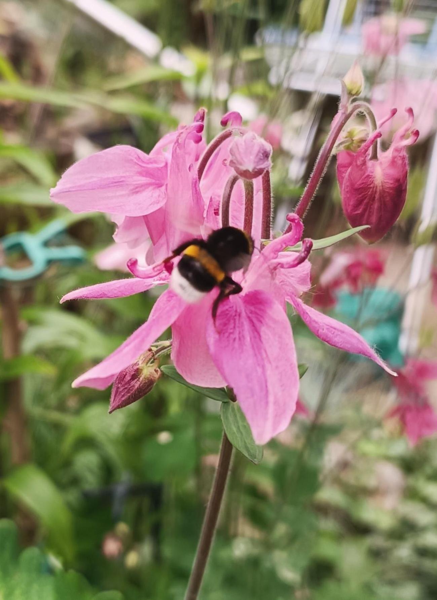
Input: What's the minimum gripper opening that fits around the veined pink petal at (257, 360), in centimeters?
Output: 1.4 cm.
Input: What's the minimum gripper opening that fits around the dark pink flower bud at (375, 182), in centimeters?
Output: 1.5 cm.
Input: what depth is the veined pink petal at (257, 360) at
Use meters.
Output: 0.150 m.
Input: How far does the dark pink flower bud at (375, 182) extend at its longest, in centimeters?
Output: 2.7 cm.
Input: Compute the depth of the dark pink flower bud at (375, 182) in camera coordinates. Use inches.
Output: 6.7 in.
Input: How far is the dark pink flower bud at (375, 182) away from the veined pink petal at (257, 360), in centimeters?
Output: 4.7 cm.
